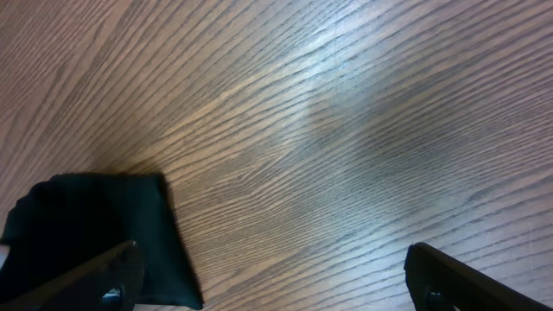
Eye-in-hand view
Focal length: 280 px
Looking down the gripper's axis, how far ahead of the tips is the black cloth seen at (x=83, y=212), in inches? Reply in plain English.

The approach-axis offset between the TCP and the black cloth seen at (x=83, y=212) is 7.4 inches.

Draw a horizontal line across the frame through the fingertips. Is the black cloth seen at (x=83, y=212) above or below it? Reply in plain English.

The black cloth seen at (x=83, y=212) appears above the fingertips in the frame.

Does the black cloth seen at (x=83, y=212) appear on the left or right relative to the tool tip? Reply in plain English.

With respect to the fingers, the black cloth seen at (x=83, y=212) is located on the left.

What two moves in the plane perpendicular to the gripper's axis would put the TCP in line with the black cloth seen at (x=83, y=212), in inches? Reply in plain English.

To line the gripper up with the black cloth seen at (x=83, y=212) in its own frame, it should move 8.6 inches left and 4.8 inches down.

